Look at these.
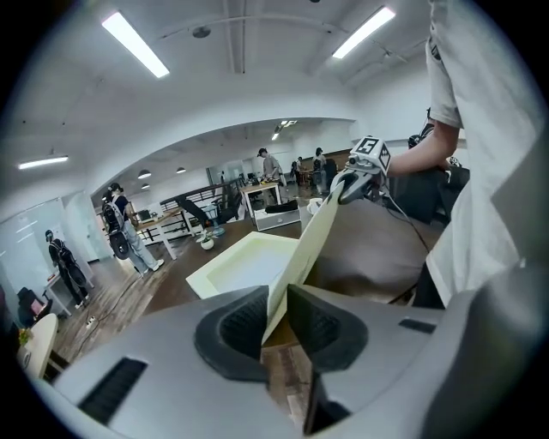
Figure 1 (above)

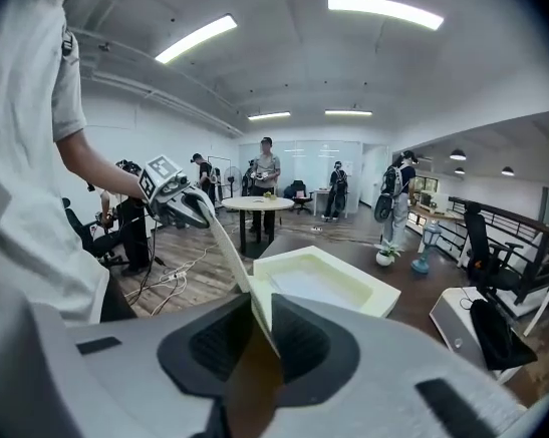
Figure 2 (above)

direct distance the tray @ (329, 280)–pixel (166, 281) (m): 1.75
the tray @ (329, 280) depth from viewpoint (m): 0.41
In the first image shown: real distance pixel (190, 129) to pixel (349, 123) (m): 3.92
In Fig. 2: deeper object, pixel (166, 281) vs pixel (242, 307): pixel (166, 281)
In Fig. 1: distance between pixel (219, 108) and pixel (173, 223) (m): 2.83
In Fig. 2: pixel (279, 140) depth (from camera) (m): 5.02
